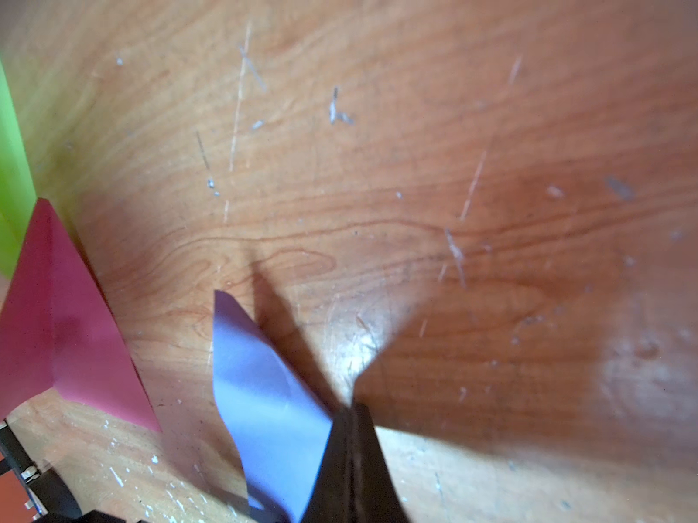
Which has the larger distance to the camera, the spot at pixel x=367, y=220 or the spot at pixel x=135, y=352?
the spot at pixel x=135, y=352
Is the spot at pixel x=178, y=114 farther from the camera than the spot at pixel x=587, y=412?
yes
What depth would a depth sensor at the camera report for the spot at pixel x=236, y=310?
106 mm
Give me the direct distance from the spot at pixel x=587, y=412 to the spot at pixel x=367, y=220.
66 mm
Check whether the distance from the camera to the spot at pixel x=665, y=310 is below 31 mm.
no
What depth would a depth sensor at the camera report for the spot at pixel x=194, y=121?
95 mm
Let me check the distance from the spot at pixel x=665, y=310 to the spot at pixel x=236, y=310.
113 mm
